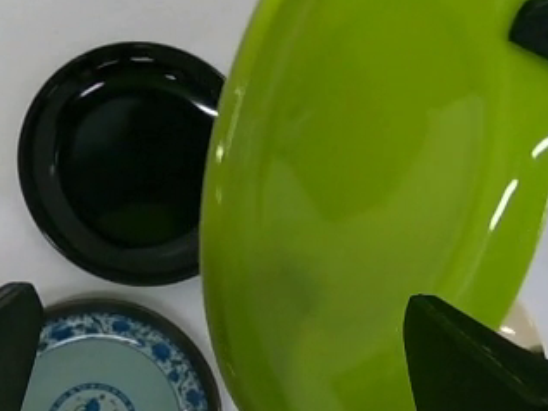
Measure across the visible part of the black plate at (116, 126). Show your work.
Real size ≈ 14.2 cm
Opposite edges: (99, 275), (129, 43)
Size in pixels = sqrt((129 - 99)^2 + (275 - 43)^2) = 234 px
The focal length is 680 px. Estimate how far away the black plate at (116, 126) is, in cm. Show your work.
Distance from the camera = focal length * real size / size in pixels = 680 * 14.2 / 234 = 41.3 cm
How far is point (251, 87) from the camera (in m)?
0.13
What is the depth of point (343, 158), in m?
0.17
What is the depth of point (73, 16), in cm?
42.6
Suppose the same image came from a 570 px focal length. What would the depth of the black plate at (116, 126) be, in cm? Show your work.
Distance from the camera = focal length * real size / size in pixels = 570 * 14.2 / 234 = 34.6 cm
